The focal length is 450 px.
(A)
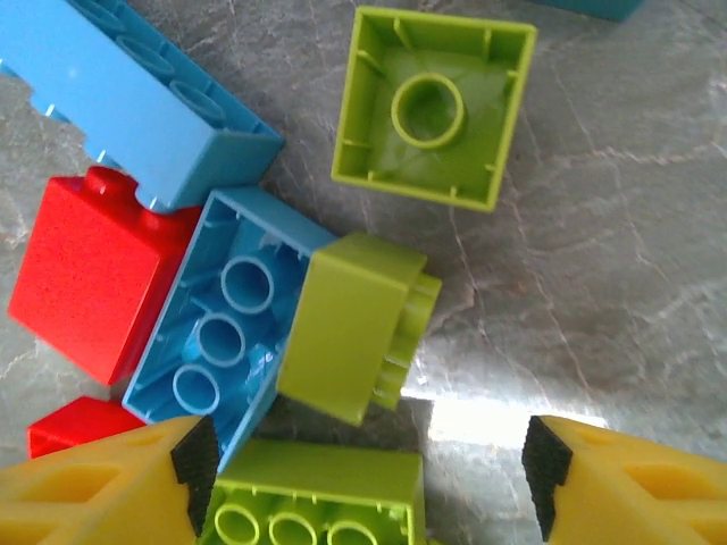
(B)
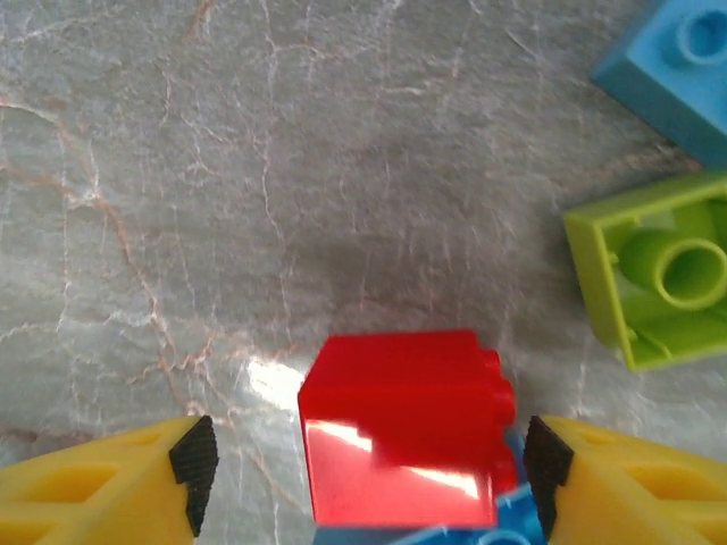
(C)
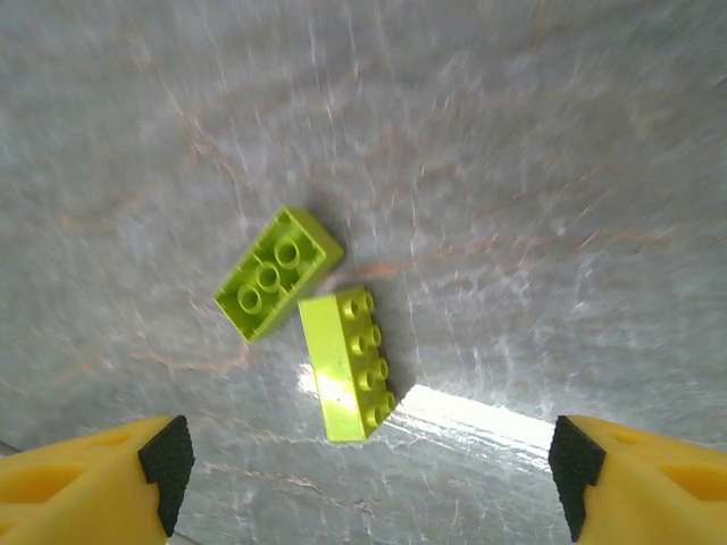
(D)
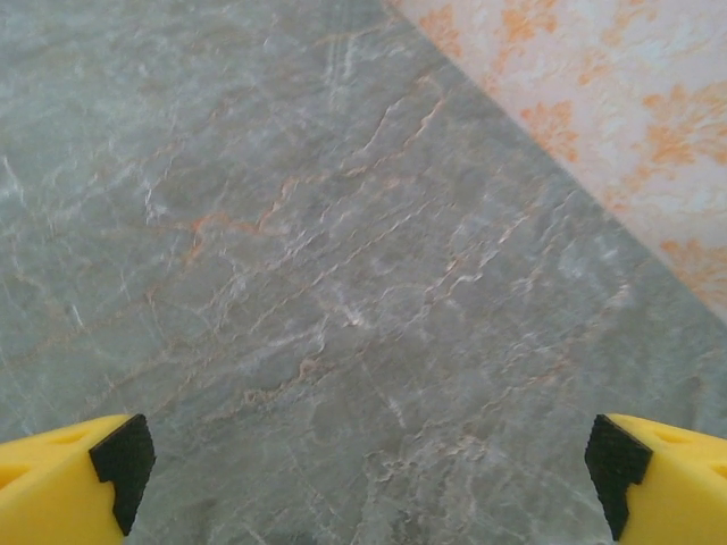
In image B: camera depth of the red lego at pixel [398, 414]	8.7 centimeters
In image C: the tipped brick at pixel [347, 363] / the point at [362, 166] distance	9.3 centimeters
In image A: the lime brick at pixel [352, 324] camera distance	8.4 centimeters
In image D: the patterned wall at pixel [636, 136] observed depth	28.1 centimeters
